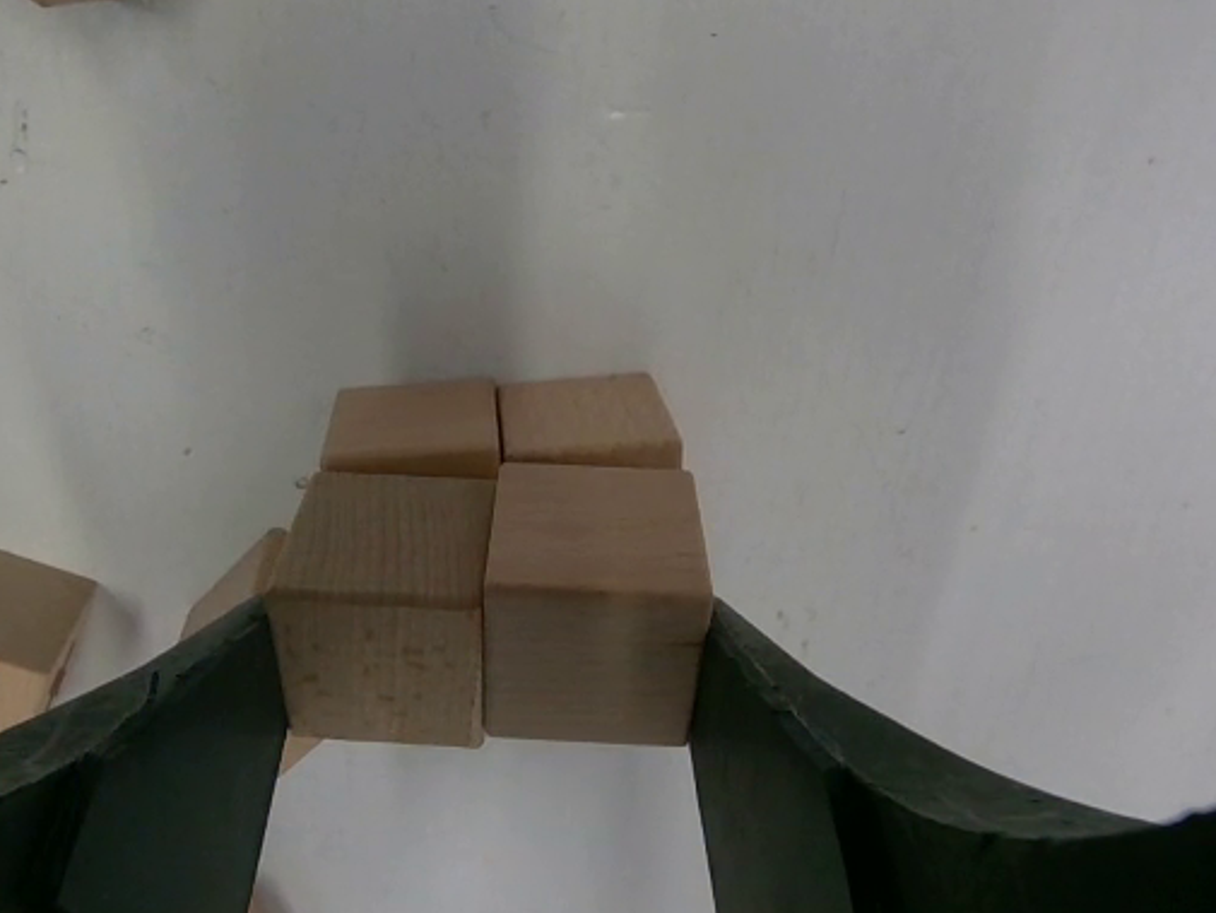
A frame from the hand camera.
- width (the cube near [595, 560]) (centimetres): 3.0
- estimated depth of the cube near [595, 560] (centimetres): 13.1
